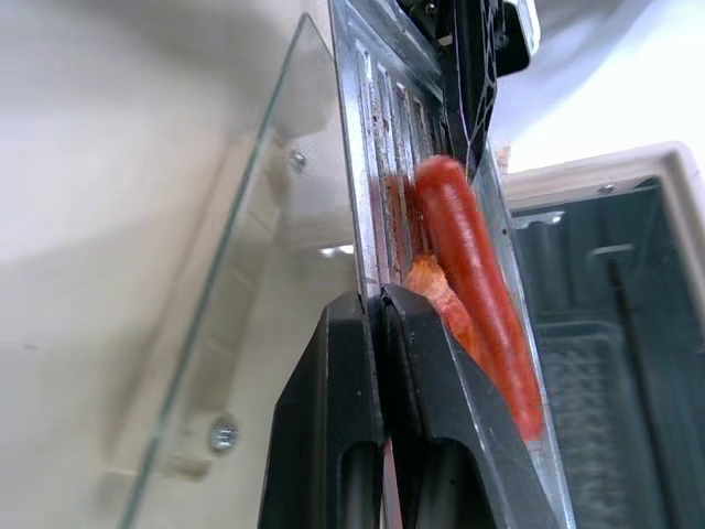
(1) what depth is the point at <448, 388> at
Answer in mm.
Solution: 64 mm
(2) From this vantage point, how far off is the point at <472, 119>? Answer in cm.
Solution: 16.0 cm
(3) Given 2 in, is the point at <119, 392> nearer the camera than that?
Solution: no
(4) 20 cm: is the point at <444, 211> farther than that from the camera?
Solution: no
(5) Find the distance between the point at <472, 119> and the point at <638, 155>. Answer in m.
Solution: 0.155 m
